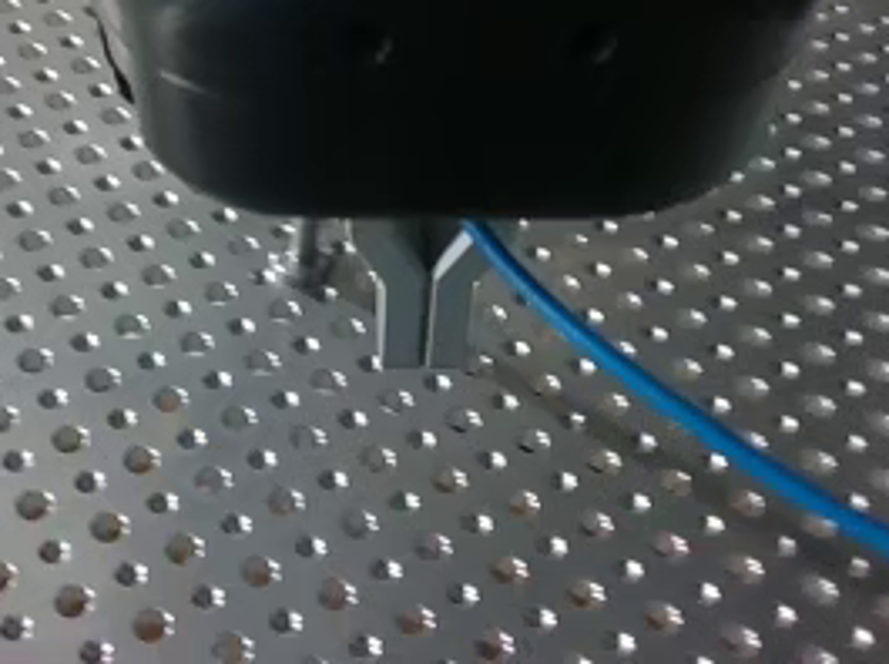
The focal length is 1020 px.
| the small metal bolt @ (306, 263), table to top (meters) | 0.019 |
